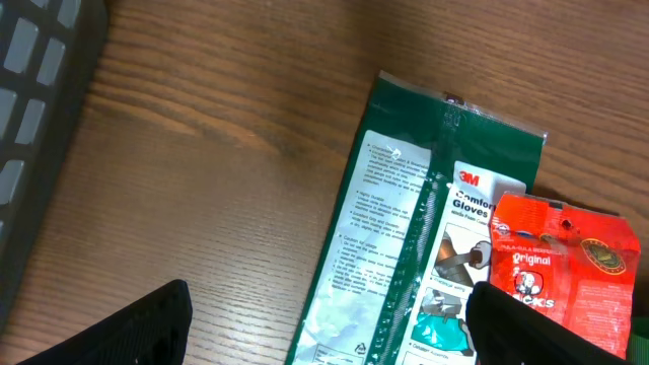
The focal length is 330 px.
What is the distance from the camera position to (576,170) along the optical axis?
0.261m

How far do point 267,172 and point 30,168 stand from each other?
147 millimetres

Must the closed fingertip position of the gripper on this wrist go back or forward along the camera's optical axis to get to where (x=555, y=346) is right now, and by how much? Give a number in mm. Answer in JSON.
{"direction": "back", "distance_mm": 36}

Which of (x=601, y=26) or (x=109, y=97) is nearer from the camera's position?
(x=109, y=97)

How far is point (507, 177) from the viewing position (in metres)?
0.248

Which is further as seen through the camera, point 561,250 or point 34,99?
point 561,250

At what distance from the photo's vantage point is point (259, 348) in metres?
0.242

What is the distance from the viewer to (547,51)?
0.863 feet

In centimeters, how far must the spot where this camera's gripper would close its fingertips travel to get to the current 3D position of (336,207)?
14.8

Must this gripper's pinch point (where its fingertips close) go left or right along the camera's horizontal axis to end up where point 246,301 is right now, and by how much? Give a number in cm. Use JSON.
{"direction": "left", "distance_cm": 5.6}

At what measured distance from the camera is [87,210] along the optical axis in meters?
0.238

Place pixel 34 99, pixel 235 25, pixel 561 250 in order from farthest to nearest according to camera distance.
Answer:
1. pixel 235 25
2. pixel 561 250
3. pixel 34 99

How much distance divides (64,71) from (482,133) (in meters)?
0.291

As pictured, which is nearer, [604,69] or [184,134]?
[184,134]

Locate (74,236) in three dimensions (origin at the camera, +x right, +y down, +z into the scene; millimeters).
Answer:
(-182, 39, 237)

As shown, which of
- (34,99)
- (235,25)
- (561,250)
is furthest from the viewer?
(235,25)

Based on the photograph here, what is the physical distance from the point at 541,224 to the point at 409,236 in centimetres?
9.5

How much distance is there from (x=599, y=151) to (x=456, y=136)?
0.402 ft

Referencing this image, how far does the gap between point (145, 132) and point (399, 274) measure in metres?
0.212

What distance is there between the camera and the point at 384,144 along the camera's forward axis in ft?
0.802

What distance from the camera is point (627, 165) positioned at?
0.865ft

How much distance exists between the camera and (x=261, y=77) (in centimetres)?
24.9

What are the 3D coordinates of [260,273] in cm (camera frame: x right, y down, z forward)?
(-4.8, 6.7, 24.3)

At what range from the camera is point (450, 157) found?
24.6 centimetres

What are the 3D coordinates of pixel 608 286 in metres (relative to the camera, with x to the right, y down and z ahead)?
(0.191, 0.070, 0.218)

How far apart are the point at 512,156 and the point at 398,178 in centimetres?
9.4

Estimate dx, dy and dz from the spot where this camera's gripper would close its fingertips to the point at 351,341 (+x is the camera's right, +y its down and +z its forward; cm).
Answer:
(2.0, 7.9, 13.8)
